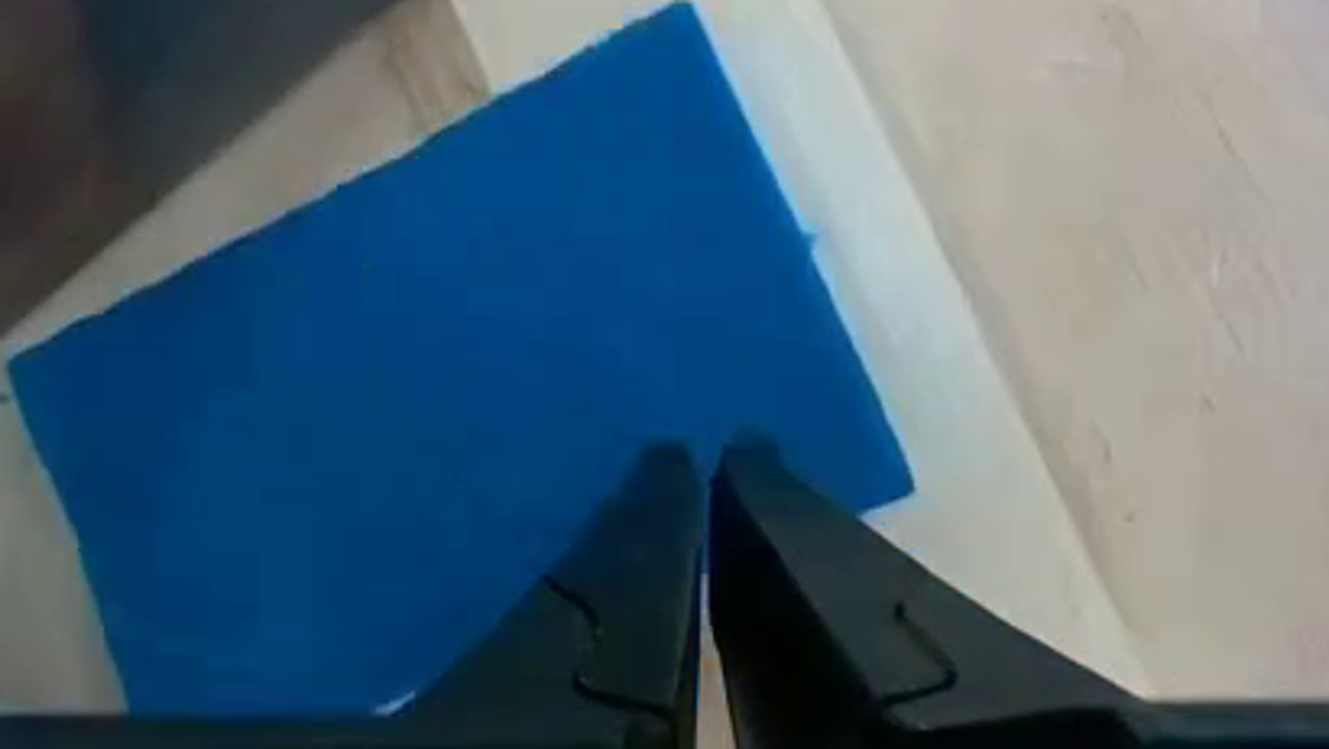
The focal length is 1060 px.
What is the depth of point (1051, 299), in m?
0.127
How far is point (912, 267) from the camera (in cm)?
13.2
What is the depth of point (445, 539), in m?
0.131
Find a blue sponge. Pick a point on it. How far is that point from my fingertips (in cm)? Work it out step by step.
Where the fingertips would meet: pixel (718, 503), depth: about 10.9 cm
Blue sponge: pixel (345, 423), depth: about 13.6 cm
Ahead = object depth - fingertip depth = 13.6 - 10.9 = 2.7 cm
Right of the fingertips: about -4.5 cm
Down from the fingertips: about -0.6 cm
Total distance = sqrt(ahead^2 + right^2 + down^2) = sqrt(2.7^2 + (-4.5)^2 + (-0.6)^2) = 5.3 cm
